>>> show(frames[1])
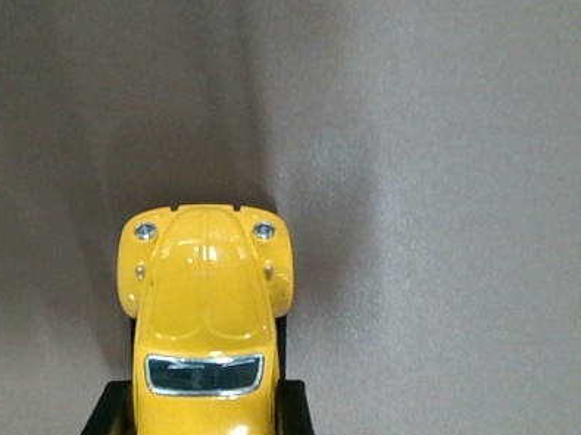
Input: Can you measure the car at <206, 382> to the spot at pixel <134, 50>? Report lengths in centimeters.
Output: around 8.6 centimeters
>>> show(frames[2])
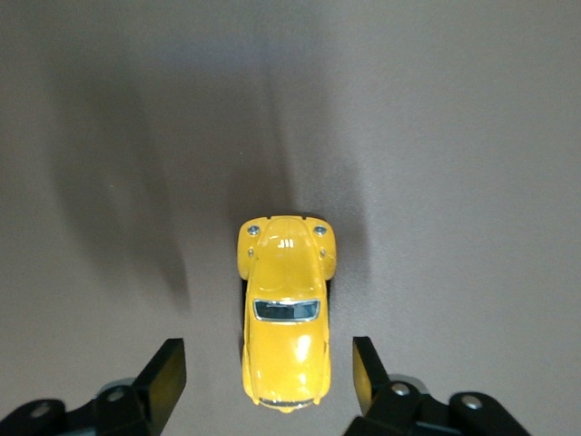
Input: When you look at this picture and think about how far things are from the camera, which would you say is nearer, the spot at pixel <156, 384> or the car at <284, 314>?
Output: the spot at pixel <156, 384>
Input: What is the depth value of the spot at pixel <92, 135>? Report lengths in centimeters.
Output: around 16.4 centimeters
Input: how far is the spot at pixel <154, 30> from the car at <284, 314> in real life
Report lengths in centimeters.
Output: around 13.7 centimeters
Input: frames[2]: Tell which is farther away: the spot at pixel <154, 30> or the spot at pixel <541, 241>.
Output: the spot at pixel <541, 241>
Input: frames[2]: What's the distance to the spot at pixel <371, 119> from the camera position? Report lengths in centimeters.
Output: around 16.6 centimeters
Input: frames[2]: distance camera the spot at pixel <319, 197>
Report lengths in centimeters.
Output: around 17.4 centimeters
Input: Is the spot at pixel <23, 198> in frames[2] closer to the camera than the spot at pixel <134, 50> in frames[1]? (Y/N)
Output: N
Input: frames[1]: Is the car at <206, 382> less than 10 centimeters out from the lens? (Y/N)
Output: N
